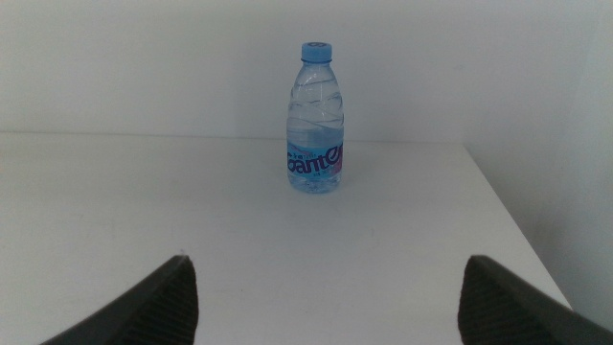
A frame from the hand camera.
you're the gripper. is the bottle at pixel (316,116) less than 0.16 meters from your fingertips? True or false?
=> false
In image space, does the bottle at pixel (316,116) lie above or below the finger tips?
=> above
